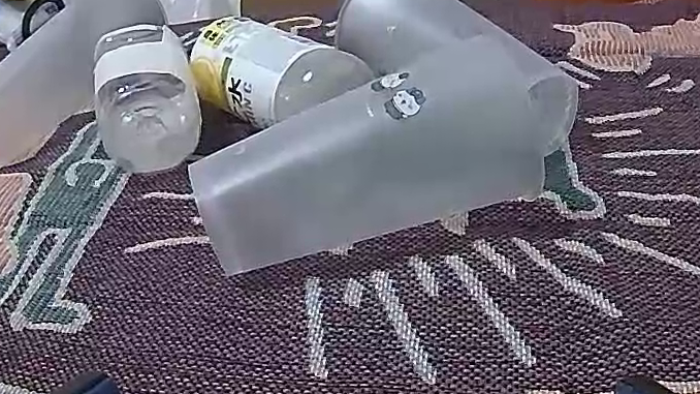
Moving from the labelled bottle at (145, 87) to the frosted plastic cup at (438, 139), does the horizontal pixel coordinate increase?
[A] yes [B] no
A

Which side of the frame, left or right, would you cut away to lose the frosted plastic cup while keeping the labelled bottle at (145, 87)?
[A] left [B] right
B

